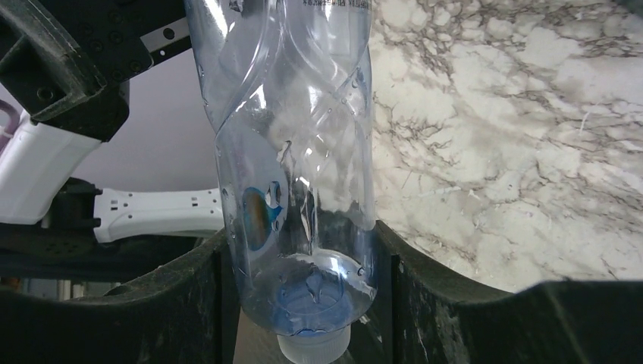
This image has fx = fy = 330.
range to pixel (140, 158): 70.8 cm
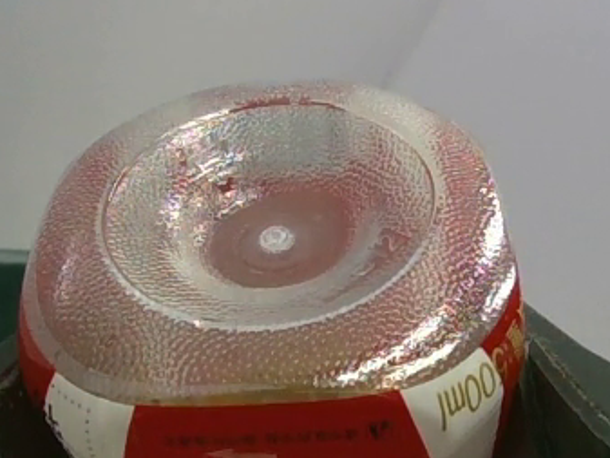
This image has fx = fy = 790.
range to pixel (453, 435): 9.3 cm
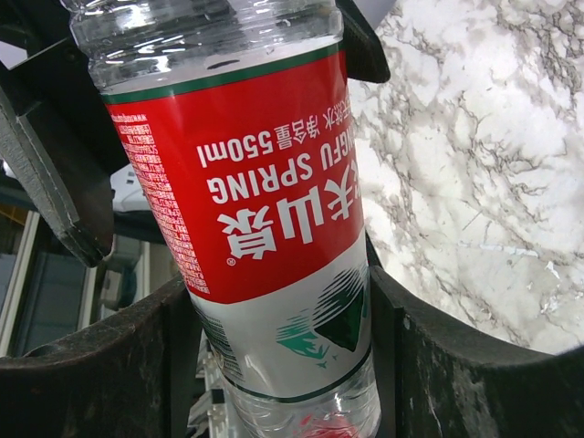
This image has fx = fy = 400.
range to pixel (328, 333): 10.5 cm
